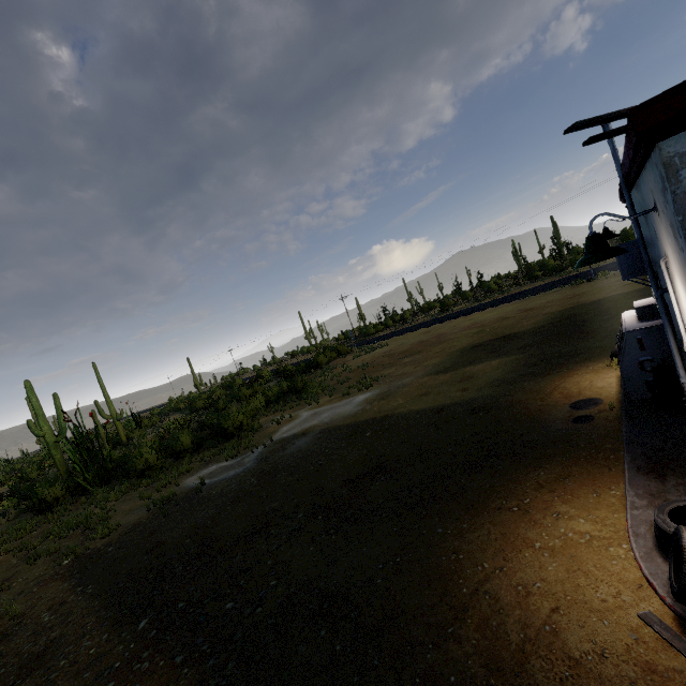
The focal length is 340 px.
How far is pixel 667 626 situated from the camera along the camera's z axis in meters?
3.13

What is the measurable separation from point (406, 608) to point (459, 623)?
74 cm

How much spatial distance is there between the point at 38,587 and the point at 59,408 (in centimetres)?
1497

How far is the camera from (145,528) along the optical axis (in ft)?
37.7

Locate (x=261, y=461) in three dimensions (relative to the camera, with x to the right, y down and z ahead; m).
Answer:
(-3.37, 4.86, 14.09)

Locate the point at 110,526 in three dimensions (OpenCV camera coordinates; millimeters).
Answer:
(-8483, 6720, 12539)

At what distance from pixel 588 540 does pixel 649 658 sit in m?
1.47

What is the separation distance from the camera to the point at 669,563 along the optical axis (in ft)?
11.4

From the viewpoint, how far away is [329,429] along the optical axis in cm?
1482

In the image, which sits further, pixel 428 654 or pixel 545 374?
pixel 545 374

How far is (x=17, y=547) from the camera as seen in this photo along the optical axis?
1497 cm

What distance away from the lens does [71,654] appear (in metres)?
6.44

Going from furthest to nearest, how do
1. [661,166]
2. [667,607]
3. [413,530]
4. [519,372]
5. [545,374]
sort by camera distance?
[519,372] > [545,374] > [413,530] > [667,607] > [661,166]

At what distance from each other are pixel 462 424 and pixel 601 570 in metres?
5.87

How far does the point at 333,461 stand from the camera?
10.8 meters

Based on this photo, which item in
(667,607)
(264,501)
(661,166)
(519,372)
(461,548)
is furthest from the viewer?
(519,372)

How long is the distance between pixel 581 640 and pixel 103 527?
15.1m

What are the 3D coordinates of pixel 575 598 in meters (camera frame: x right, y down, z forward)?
(2.51, 2.76, 3.71)

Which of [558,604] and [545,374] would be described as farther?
[545,374]

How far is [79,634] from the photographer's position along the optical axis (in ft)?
22.9

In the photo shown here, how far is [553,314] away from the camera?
20312 millimetres

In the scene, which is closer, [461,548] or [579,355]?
[461,548]

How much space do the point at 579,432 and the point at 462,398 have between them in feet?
17.3
